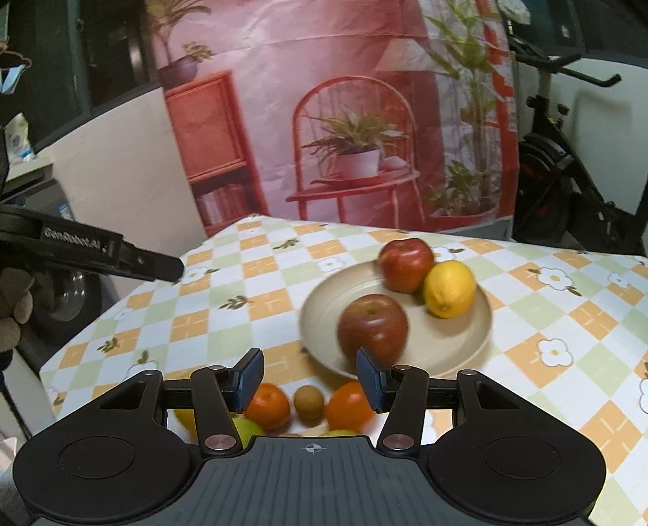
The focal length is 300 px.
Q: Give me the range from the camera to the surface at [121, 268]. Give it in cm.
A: 16.3
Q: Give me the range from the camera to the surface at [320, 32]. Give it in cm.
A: 65.7
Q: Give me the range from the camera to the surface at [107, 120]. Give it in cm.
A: 88.2
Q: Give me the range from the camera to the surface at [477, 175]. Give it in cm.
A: 97.2
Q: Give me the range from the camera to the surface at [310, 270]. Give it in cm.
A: 43.5
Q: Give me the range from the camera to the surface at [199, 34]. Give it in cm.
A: 59.6
